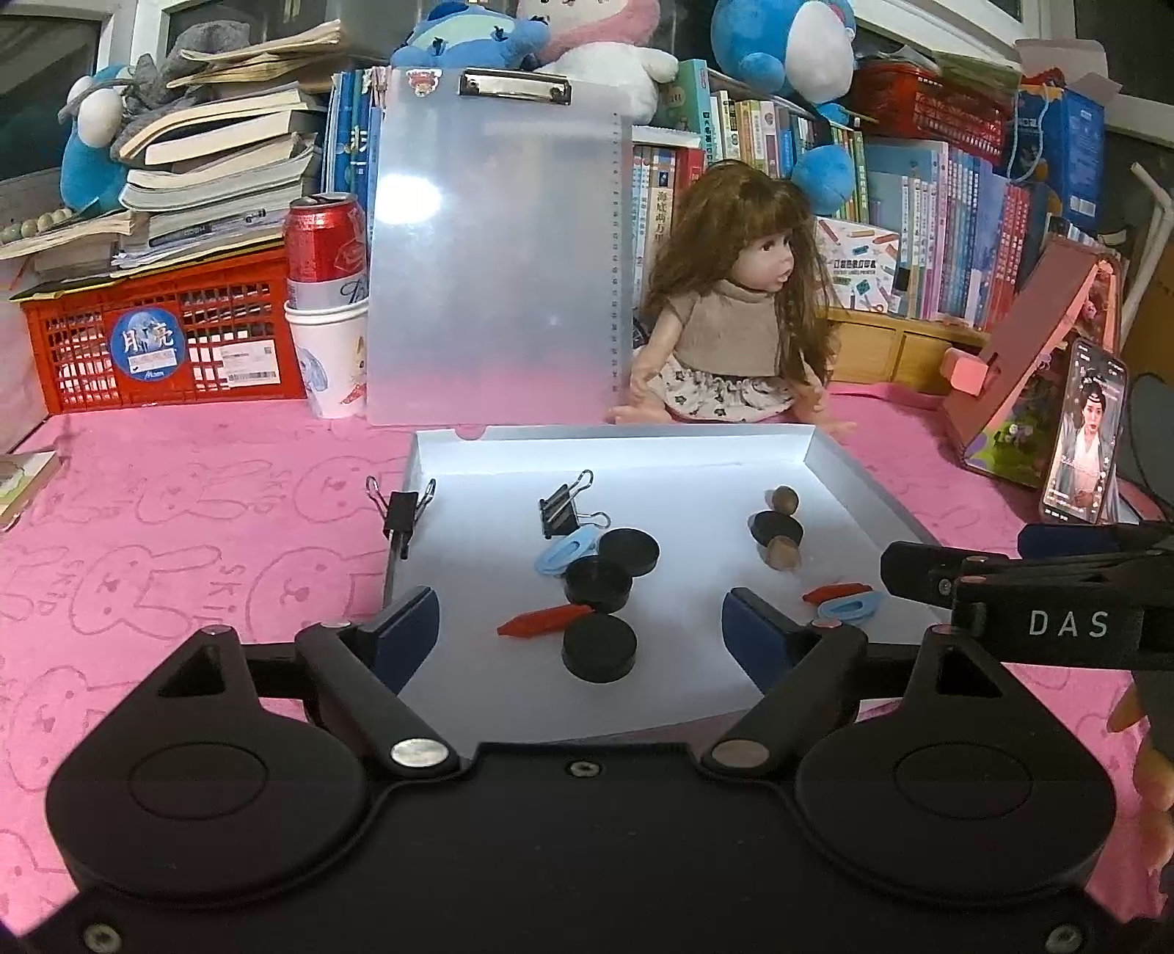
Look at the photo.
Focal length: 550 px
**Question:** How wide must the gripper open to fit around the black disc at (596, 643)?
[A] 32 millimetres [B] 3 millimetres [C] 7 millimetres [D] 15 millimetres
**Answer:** [A]

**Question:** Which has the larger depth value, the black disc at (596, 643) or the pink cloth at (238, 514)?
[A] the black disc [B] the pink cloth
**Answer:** [B]

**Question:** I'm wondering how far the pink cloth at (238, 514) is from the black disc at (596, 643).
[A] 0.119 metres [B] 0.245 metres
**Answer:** [B]

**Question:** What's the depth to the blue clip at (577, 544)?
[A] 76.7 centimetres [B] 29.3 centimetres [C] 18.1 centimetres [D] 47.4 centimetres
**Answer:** [B]

